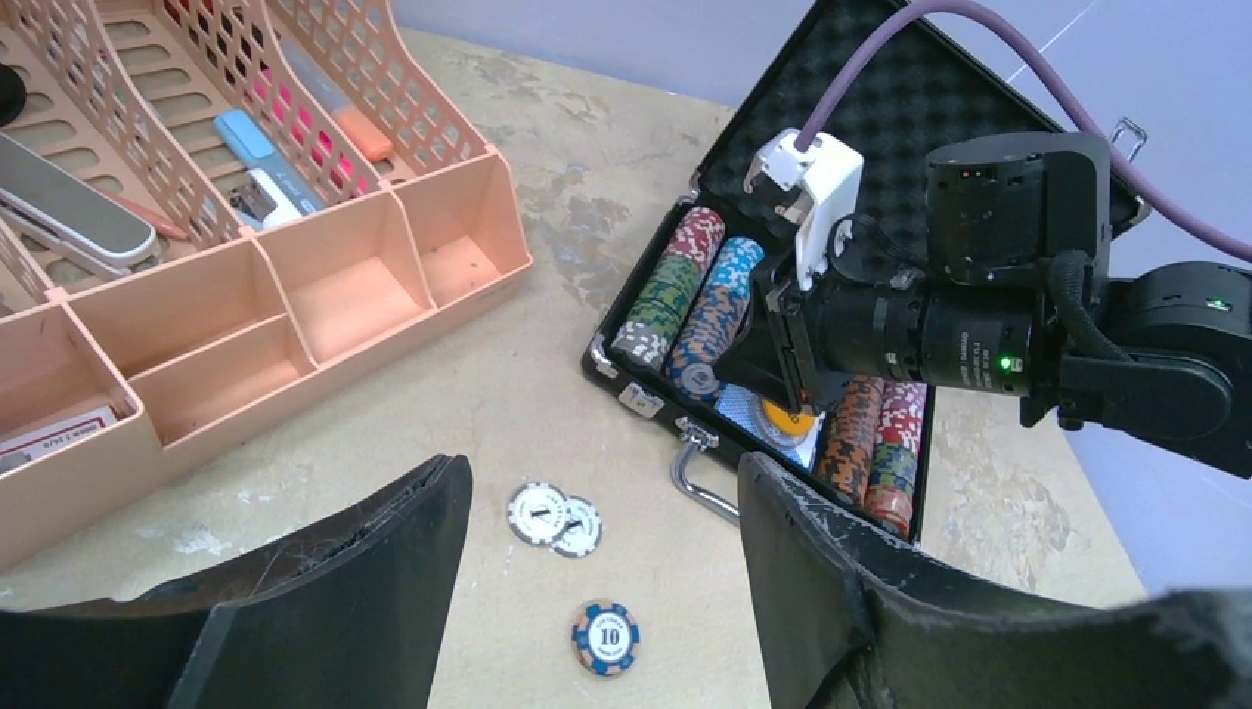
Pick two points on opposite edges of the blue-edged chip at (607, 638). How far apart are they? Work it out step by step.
Actual span: about 4.4 cm
Edge pixels: (571, 630), (639, 646)
Apparent span = sqrt((639 - 571)^2 + (646 - 630)^2) = 70 px
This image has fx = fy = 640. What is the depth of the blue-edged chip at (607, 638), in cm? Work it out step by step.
Depth = focal length * actual span / apparent span = 640 * 4.4 / 70 = 40.2 cm
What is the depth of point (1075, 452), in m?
0.715
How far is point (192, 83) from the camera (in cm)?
43.6
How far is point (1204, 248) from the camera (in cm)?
62.3
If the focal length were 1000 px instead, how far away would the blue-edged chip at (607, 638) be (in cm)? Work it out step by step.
Depth = focal length * actual span / apparent span = 1000 * 4.4 / 70 = 62.9 cm
